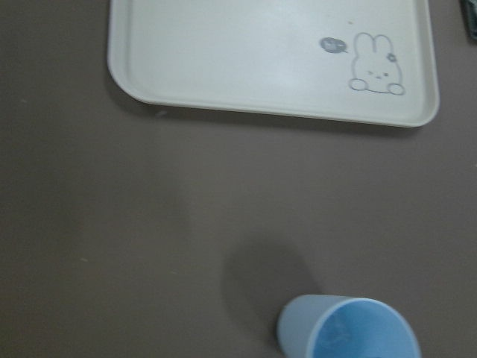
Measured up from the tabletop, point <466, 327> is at 0mm.
